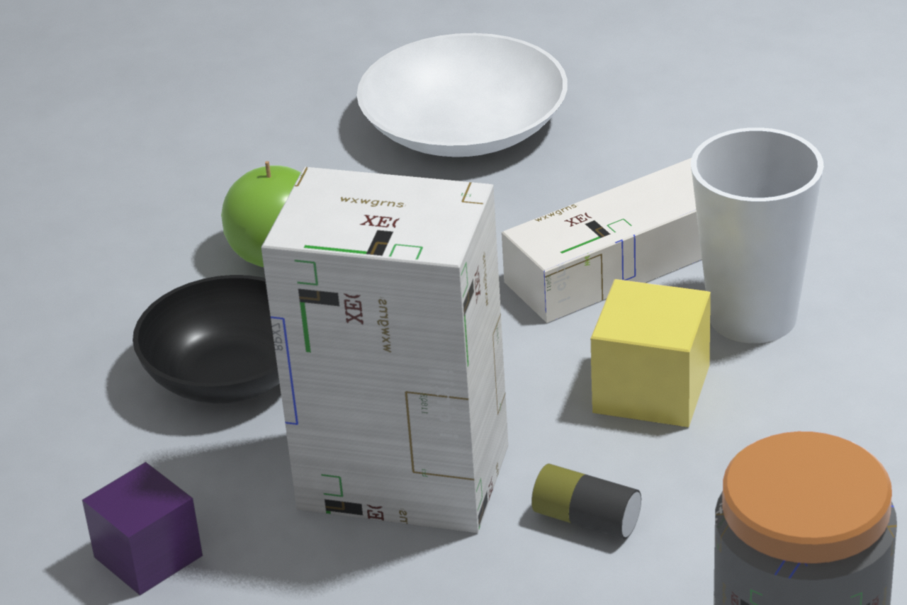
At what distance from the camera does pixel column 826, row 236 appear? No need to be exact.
1.3 meters.
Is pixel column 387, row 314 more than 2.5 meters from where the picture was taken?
No.
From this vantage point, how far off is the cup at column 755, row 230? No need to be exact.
1.2 meters.
